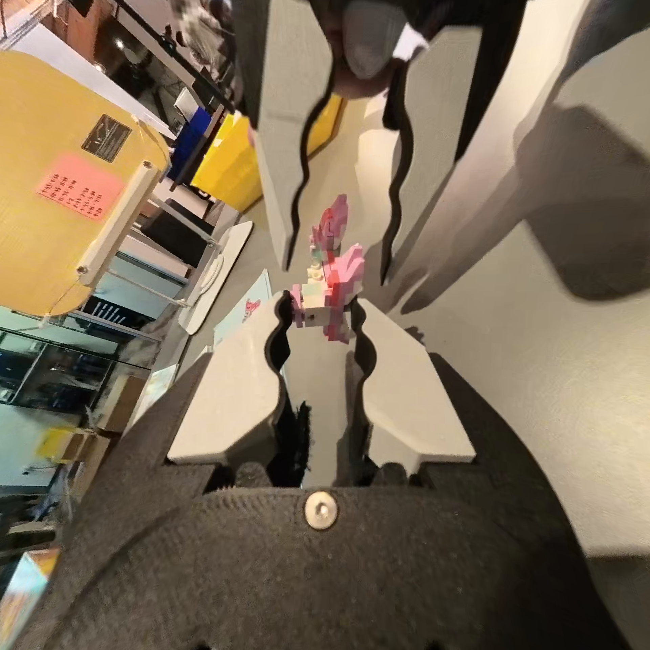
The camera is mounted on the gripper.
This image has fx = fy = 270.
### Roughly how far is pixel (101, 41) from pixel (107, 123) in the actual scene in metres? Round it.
As the crow flies, pixel (101, 41) to pixel (107, 123) is 7.02 meters.

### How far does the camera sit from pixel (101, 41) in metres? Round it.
Pixel (101, 41) appears at a camera distance of 4.60 meters.

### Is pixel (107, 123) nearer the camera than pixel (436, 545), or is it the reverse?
Of the two, pixel (107, 123) and pixel (436, 545), the one nearest the camera is pixel (436, 545).

